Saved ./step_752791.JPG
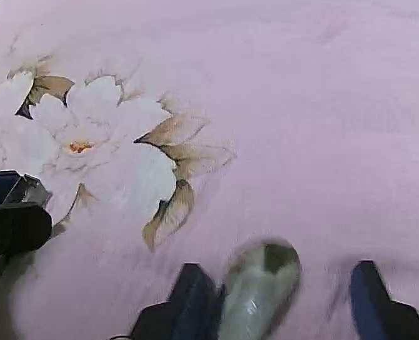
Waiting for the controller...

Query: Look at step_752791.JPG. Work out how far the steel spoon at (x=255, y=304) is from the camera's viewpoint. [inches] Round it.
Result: approximately 4 inches
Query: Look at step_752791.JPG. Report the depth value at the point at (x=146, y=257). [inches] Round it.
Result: approximately 5 inches
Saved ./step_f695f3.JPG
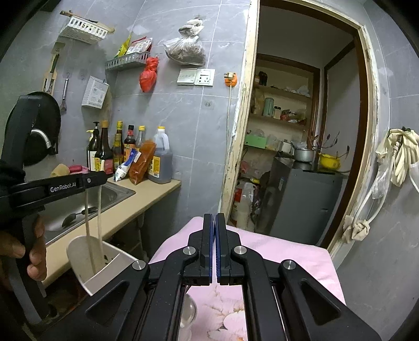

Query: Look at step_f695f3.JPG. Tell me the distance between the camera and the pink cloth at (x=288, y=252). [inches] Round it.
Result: approximately 15 inches
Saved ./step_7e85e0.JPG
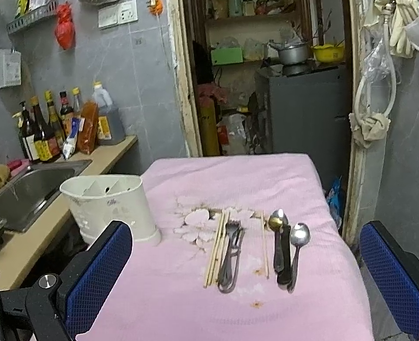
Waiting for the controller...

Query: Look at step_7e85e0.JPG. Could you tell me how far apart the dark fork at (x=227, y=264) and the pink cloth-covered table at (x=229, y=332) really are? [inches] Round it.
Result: approximately 5 inches
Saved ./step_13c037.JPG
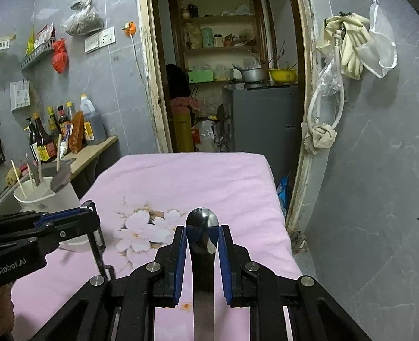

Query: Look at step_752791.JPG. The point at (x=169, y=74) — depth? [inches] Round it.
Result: approximately 8 inches
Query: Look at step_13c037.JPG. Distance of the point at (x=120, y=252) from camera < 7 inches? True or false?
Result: false
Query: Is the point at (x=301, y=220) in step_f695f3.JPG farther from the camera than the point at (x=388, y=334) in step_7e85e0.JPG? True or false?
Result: true
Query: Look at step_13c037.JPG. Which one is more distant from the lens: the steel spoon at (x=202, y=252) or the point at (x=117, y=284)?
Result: the steel spoon at (x=202, y=252)
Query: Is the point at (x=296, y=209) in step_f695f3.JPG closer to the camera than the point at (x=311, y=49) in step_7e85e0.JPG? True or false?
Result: true
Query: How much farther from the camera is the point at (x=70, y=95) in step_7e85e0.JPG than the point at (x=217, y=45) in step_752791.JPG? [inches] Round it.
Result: 33 inches
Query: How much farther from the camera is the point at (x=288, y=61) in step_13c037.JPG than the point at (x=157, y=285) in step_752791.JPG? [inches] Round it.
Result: 39 inches
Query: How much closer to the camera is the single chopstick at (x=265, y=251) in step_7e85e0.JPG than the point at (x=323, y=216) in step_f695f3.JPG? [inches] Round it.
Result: 23 inches
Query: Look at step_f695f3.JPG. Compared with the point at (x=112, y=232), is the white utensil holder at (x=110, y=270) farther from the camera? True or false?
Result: false
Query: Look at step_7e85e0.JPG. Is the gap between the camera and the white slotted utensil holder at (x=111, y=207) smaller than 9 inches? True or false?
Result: false
